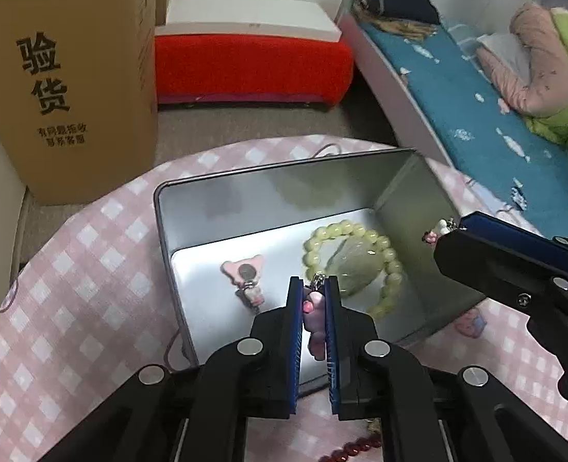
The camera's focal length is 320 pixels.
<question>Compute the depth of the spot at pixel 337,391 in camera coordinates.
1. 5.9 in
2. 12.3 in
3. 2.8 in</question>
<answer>3.</answer>
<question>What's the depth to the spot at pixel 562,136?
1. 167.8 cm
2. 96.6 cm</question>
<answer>2.</answer>
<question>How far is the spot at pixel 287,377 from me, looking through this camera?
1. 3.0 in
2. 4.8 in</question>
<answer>1.</answer>
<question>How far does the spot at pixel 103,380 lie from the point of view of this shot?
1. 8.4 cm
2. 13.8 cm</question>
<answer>2.</answer>
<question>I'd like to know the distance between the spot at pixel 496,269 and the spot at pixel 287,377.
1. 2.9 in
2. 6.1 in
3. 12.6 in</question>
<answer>1.</answer>
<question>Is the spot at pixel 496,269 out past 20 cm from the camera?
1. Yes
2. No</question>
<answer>2.</answer>
